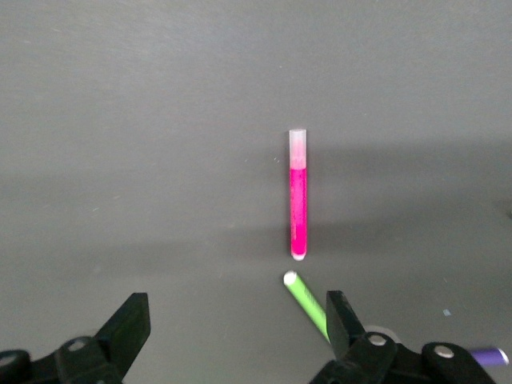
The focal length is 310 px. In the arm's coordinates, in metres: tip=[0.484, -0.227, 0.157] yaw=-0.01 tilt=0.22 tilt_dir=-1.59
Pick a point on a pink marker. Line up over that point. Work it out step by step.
Pink marker: at (298, 135)
Spot straight below the gripper: (248, 208)
Error right in the picture: about 0.049 m
Error up in the picture: about 0.073 m
Picture right, in the arm's axes = (cos(yaw), sin(yaw)) = (cos(-0.01), sin(-0.01)) = (1.000, -0.010)
Picture up, in the arm's axes = (-sin(yaw), cos(yaw)) = (0.010, 1.000)
Move = error right * picture right + error up * picture up = 0.049 * (1.000, -0.010) + 0.073 * (0.010, 1.000) = (0.050, 0.073) m
New position = tip + move = (0.484, -0.227) + (0.050, 0.073) = (0.534, -0.154) m
Distance to move = sqrt(0.050^2 + 0.073^2) = 0.088 m
Lined up before moving (within 0.02 m)? 0.088 >= 0.02, so no
